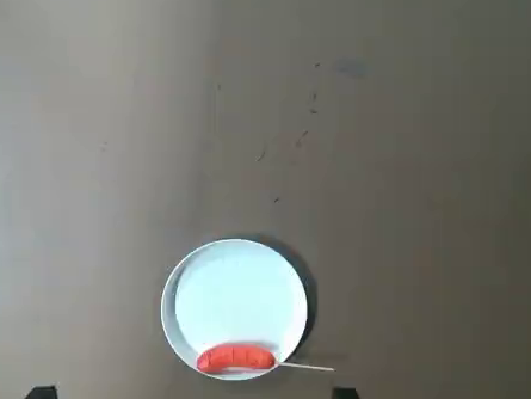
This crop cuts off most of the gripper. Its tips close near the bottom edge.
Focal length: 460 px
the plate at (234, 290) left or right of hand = right
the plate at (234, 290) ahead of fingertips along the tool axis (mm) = 432
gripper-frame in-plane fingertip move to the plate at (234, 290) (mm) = right by 21, down by 73
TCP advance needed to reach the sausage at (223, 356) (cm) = 41.0
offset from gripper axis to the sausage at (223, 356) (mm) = right by 7, down by 153
